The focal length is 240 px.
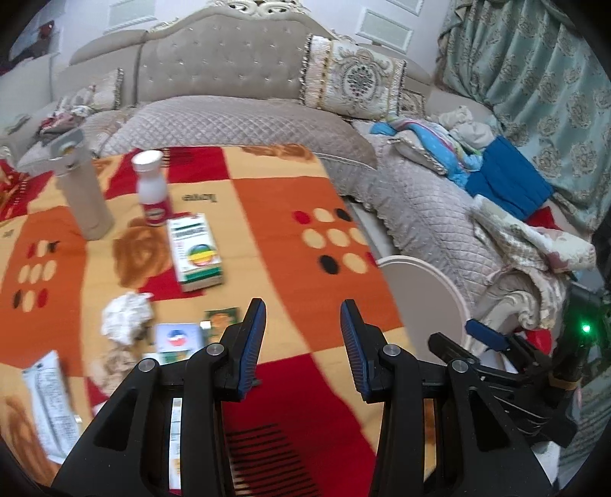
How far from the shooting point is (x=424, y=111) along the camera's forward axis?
1477 millimetres

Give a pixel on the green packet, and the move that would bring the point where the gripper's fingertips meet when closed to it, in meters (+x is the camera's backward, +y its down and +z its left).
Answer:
[222, 319], offset (-0.092, 0.036, 0.082)

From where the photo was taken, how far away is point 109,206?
0.307m

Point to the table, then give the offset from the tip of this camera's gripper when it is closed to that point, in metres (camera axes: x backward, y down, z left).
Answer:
(267,214), offset (-0.238, -0.090, 0.055)

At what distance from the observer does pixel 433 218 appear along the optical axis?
82.3 cm

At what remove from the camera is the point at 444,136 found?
3.022 ft

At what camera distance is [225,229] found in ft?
1.079

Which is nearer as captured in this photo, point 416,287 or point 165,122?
point 416,287

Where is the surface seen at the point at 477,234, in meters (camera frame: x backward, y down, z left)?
(-0.664, -0.054, -0.619)

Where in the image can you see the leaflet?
(50,401)

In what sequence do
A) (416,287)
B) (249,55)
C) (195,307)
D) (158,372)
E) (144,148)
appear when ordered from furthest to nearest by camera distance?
(249,55) → (144,148) → (416,287) → (195,307) → (158,372)

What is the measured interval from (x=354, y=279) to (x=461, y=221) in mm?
682

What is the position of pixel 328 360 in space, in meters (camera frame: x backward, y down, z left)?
(-0.235, 0.120, -0.028)

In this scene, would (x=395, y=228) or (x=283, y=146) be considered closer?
(x=283, y=146)

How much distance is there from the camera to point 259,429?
0.566 ft

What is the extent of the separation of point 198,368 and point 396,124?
1.364 meters

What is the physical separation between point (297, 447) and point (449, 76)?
2.281 meters

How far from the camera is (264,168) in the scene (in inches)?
18.13

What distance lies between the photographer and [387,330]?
27.2 cm

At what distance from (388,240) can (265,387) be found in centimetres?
107.4

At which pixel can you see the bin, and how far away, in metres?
(428,291), 0.494 metres
